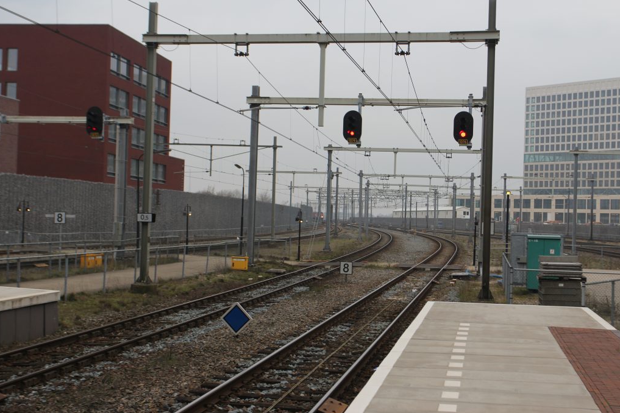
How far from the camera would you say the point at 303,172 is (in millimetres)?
64751

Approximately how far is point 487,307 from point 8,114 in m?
44.5

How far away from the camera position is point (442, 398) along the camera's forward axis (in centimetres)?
751

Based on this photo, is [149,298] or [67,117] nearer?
[149,298]

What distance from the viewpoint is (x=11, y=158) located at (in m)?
48.7

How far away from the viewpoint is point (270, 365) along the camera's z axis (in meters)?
11.1

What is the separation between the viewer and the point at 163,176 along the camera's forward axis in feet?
213

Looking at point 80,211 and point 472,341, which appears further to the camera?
point 80,211

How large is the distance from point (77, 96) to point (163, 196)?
39.8ft

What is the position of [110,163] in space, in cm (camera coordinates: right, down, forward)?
(-1781, -383, 5513)

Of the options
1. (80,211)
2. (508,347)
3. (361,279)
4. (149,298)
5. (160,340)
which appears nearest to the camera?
(508,347)

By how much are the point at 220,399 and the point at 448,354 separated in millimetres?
3704

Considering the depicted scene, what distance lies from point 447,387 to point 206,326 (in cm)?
842

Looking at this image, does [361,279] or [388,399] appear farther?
[361,279]

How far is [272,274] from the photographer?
93.3ft

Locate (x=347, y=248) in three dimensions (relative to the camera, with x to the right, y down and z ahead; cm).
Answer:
(299, 336, 4978)

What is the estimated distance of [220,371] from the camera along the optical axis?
10.7 meters

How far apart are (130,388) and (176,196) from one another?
5476cm

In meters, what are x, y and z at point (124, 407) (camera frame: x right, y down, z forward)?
(-2.59, 2.81, 8.62)

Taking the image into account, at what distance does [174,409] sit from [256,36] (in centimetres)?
1406

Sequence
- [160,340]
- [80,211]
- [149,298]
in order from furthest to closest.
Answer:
[80,211] → [149,298] → [160,340]

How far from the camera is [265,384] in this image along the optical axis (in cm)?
998

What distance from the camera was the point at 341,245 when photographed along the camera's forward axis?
2077 inches
